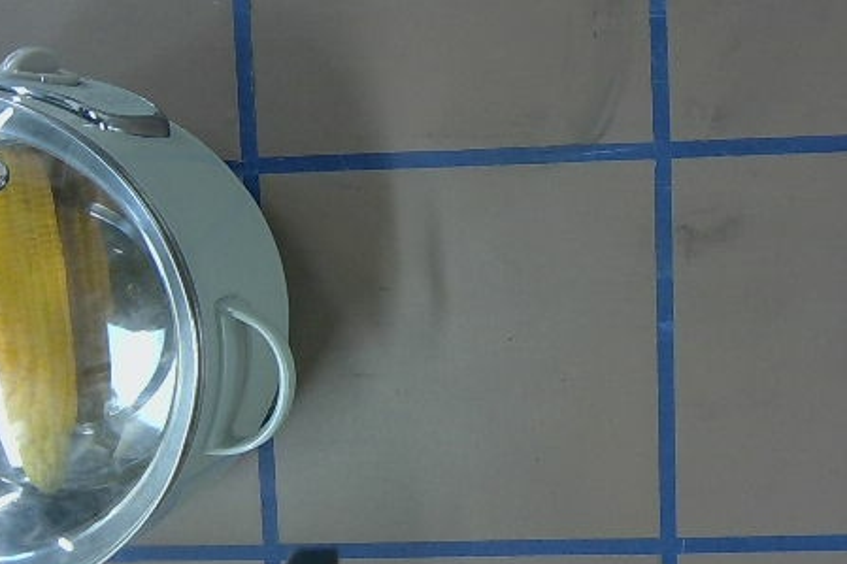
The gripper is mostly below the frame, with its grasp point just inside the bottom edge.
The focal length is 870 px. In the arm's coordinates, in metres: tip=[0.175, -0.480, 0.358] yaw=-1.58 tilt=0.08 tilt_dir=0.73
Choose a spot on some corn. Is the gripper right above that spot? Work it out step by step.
Corn: at (12, 332)
Where the gripper would land: (588, 313)
Error right in the image ≈ -0.291 m
Error up in the image ≈ 0.005 m (measured parallel to the ground, though from here the point appears below the landing spot)
Image right, in the arm's axes = (cos(yaw), sin(yaw)) = (cos(-1.58), sin(-1.58)) = (-0.009, -1.000)
Image up, in the arm's axes = (-sin(yaw), cos(yaw)) = (1.000, -0.009)
Move = error right × image right + error up × image up = -0.291 × (-0.009, -1.000) + 0.005 × (1.000, -0.009) = (0.008, 0.291) m
Goal = tip + move = (0.175, -0.480) + (0.008, 0.291) = (0.183, -0.189) m
Distance to move = √(0.008² + 0.291²) = 0.291 m
Lined up (within 0.02 m)? 0.291 ≥ 0.02, so no
